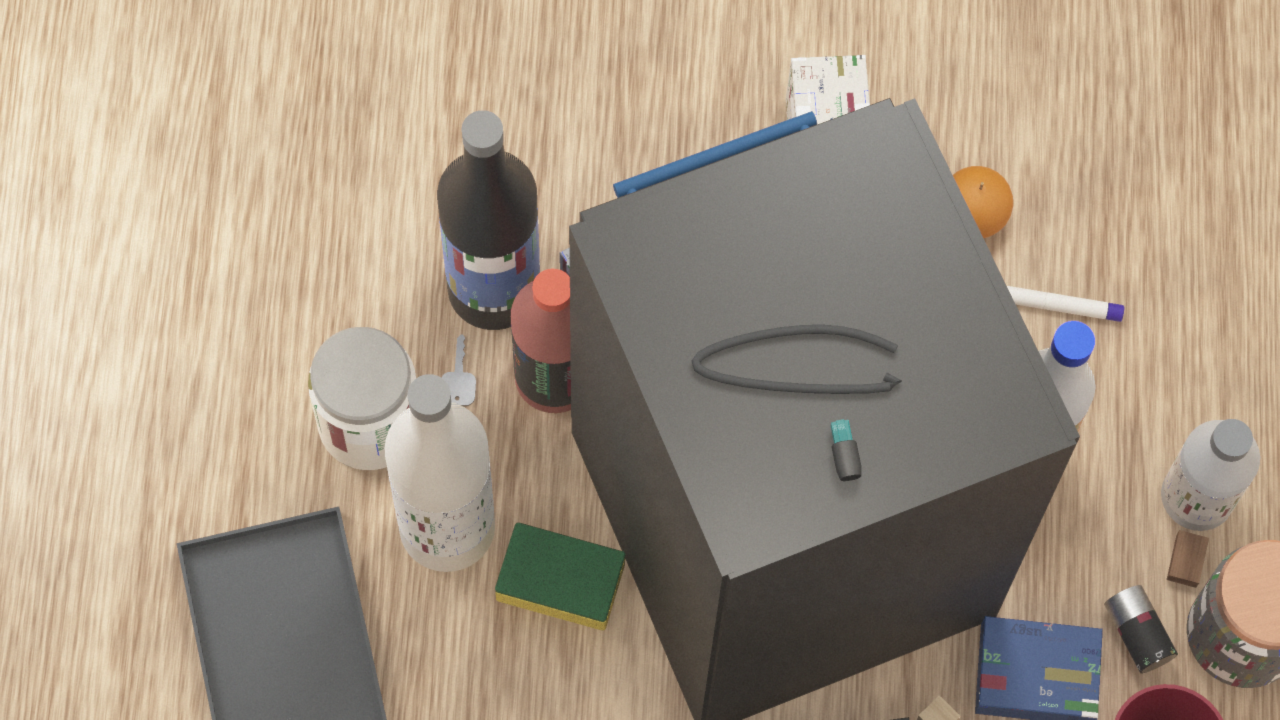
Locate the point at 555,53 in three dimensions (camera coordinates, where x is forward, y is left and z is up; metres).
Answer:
(2.531, 0.071, 0.258)

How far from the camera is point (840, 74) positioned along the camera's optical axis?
244.3cm

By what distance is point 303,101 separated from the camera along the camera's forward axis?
2511mm

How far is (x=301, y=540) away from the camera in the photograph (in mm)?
2372

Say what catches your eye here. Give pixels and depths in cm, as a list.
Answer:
- box (1038,670): 231.9 cm
- key (461,379): 242.3 cm

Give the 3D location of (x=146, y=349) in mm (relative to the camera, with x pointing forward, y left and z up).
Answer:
(2430, 398, 8)

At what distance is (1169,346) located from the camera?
8.027 feet

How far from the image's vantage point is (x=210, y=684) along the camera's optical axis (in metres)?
2.329

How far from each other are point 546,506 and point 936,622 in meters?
0.326

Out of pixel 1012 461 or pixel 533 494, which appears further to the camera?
pixel 533 494

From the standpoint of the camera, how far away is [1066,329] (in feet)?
7.222

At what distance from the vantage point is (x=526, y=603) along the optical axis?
2.340 m

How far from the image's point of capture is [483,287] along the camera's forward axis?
235.7 centimetres

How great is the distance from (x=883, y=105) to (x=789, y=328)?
18.6 centimetres

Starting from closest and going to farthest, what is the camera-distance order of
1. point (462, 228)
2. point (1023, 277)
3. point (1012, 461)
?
point (1012, 461), point (462, 228), point (1023, 277)

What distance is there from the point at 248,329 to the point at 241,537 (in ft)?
0.582

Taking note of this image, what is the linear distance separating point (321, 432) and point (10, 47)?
1.484 feet

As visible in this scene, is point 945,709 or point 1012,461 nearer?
point 1012,461
